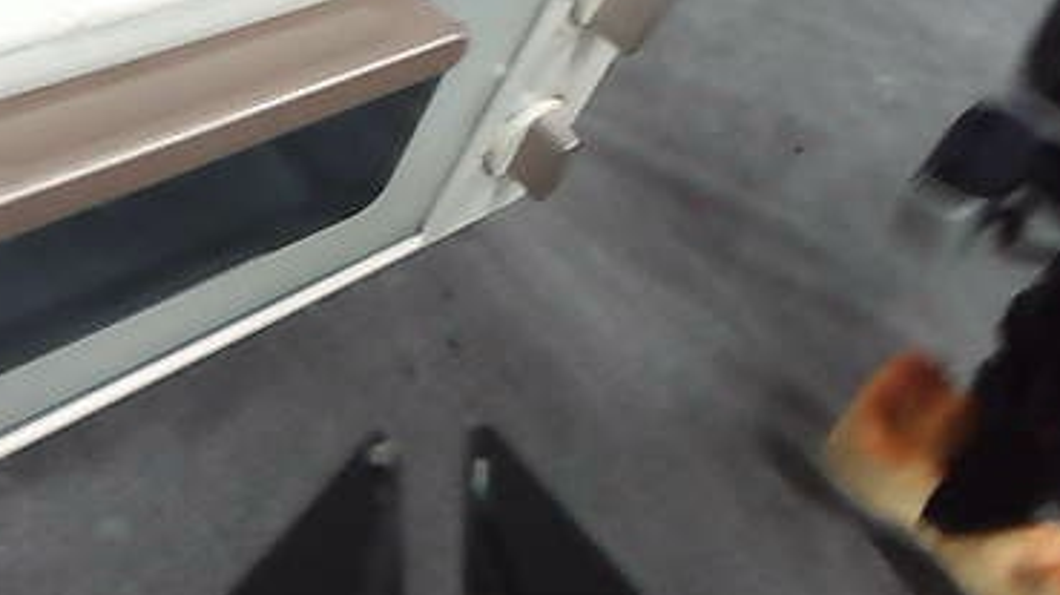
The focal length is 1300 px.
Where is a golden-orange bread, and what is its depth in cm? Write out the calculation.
Location: (889, 449)
Edge pixels: (859, 504), (936, 366)
Size in the image = sqrt((936 - 859)^2 + (504 - 366)^2) = 158 px
True size: about 5.8 cm
Depth = focal length * true size / size in the image = 1300 * 5.8 / 158 = 47.7 cm
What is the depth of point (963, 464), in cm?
44.3
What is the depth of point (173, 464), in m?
0.420
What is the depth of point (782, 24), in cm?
73.0
